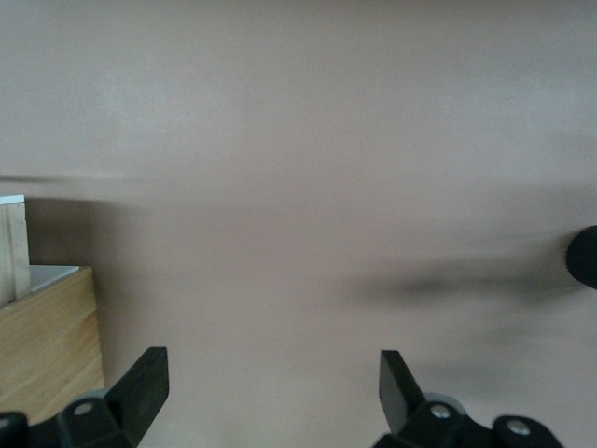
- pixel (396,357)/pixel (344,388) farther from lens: Pixel (344,388)
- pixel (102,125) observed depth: 54.1 cm
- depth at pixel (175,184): 55.6 cm
